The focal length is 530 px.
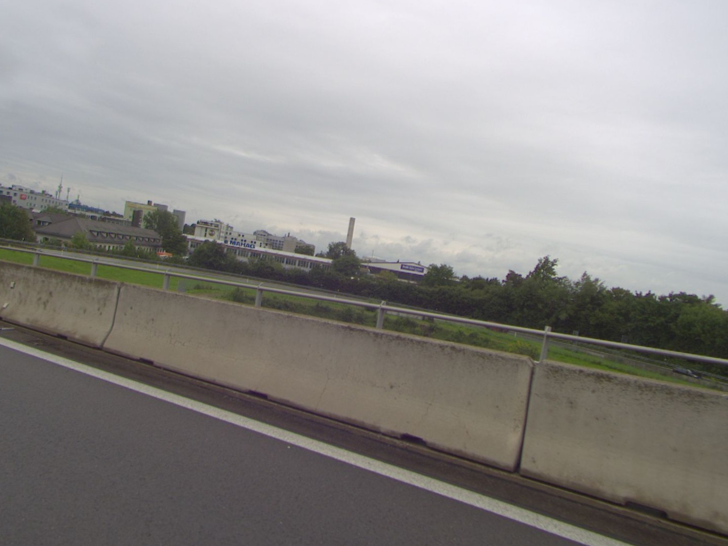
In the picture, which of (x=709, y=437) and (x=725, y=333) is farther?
(x=725, y=333)

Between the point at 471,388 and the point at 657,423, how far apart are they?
1557 mm

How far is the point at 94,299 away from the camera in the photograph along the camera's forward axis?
26.3ft

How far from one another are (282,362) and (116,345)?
9.46 feet

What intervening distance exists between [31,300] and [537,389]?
8376 mm

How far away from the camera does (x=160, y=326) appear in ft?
23.9

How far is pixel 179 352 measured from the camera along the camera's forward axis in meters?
7.01

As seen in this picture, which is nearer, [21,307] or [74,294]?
[74,294]

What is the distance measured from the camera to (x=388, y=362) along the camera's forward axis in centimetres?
567

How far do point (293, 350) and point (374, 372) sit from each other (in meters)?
1.08

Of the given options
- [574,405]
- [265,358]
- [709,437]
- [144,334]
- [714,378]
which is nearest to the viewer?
[709,437]

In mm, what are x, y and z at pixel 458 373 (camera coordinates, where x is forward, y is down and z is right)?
(5359, 975, 940)

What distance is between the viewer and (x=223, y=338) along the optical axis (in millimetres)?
6750

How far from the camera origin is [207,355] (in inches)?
267

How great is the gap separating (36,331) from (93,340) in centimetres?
156

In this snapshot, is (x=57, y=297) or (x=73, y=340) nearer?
(x=73, y=340)

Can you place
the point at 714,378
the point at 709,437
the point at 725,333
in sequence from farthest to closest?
the point at 725,333, the point at 714,378, the point at 709,437

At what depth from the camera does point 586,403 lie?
15.8ft

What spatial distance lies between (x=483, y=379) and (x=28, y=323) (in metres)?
7.60

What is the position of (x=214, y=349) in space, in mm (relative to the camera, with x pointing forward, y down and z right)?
(6787, 973, -1964)

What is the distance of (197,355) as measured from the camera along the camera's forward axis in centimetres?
687

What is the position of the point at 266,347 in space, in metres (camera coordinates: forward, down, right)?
(6.42, 0.88, -1.21)

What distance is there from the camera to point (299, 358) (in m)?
6.20
